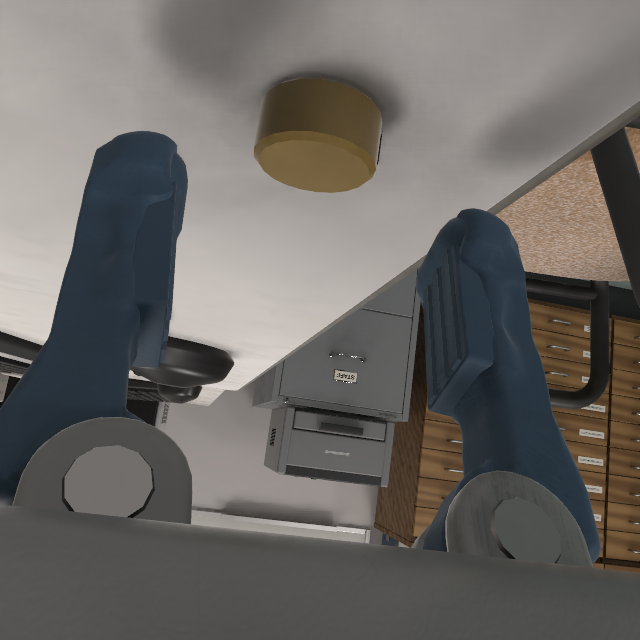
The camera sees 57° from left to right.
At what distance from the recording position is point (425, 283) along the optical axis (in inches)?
4.88

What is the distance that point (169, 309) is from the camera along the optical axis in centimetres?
8.7

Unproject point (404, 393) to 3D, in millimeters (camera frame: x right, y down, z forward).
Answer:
(287, 250, 2015)

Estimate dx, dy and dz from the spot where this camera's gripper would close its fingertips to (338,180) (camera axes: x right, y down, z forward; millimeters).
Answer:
(6, -9, 2)

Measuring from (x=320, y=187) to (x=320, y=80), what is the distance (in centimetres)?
2.4

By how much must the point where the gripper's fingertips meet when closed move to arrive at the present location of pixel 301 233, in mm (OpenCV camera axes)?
(-4, -9, 76)

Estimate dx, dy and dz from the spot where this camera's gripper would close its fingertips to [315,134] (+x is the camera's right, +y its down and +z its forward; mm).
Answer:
(1, -14, -13)

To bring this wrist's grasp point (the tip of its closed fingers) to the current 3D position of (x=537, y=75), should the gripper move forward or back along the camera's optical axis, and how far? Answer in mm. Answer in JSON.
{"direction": "back", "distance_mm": 19}

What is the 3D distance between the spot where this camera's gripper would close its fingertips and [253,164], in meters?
0.039

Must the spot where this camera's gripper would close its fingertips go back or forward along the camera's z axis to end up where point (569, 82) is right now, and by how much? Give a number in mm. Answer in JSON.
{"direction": "back", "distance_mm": 18}

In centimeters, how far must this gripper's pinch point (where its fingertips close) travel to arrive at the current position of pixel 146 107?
4.6

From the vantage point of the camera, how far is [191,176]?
164 millimetres

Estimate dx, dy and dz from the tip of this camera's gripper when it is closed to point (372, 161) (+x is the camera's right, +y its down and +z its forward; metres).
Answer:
(0.012, -0.011, -0.006)

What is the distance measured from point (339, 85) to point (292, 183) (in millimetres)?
25

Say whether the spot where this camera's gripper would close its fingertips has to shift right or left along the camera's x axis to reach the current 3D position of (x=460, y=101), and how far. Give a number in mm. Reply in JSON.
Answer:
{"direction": "right", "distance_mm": 29}

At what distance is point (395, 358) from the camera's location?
79.68 inches

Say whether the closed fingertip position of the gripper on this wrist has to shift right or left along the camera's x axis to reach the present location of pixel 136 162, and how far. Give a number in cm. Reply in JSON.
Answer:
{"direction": "left", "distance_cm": 2.9}

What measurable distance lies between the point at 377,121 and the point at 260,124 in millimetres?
23

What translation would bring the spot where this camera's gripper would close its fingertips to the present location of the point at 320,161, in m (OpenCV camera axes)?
(0.002, -0.011, -0.005)

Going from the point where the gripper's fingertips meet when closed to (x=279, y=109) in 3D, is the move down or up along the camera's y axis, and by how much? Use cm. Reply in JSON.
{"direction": "up", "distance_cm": 1.9}
